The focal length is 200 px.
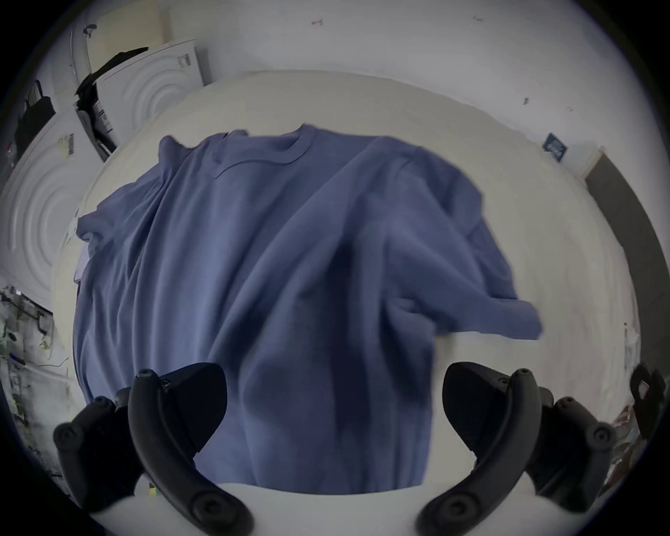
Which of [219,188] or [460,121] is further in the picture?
[460,121]

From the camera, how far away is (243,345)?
0.117m

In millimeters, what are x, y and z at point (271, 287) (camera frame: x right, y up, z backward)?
(-43, -12, -128)

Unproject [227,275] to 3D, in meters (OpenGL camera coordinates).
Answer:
(-0.081, -0.005, -0.136)

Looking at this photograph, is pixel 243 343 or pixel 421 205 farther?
pixel 421 205

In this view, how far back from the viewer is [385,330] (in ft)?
0.419

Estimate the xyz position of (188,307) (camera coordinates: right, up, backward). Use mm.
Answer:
(-122, -32, -134)

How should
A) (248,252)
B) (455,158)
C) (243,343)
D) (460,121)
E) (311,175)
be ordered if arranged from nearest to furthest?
(243,343) → (248,252) → (311,175) → (455,158) → (460,121)

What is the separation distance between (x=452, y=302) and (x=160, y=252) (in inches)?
10.80

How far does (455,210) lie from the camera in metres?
0.180

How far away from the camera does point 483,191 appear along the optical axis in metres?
0.198

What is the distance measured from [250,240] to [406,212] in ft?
0.428

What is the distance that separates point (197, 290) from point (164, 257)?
0.209 ft

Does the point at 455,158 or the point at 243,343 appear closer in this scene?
the point at 243,343

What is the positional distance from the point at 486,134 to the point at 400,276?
1.578ft

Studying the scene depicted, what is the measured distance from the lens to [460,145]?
0.833ft

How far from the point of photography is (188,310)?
13.3 centimetres

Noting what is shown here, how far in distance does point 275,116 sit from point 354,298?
0.396 meters

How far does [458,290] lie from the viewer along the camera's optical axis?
127mm

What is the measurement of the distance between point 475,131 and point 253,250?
515mm

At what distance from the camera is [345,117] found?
29.1 cm

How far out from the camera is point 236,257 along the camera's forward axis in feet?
0.464

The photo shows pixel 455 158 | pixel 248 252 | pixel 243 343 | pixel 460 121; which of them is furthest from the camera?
pixel 460 121
